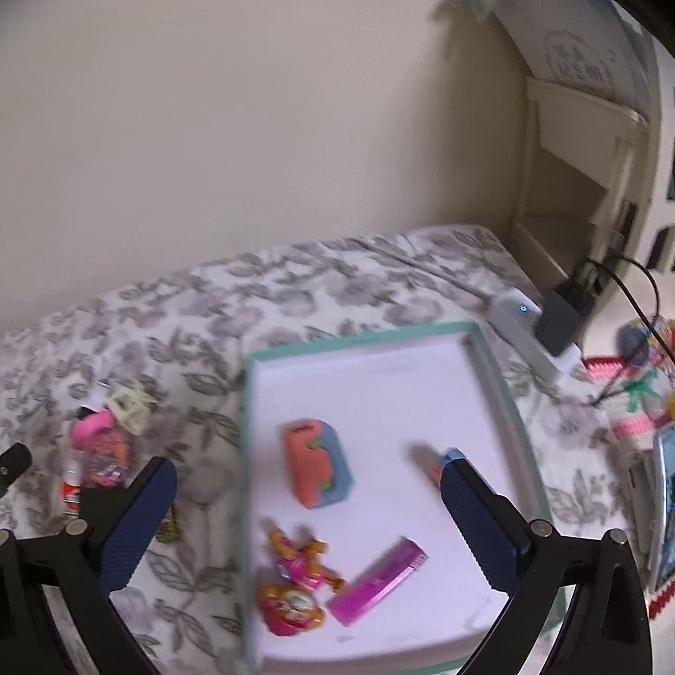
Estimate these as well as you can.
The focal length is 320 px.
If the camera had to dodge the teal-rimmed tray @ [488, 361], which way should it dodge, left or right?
Left

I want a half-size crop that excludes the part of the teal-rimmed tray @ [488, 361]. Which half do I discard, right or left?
Right

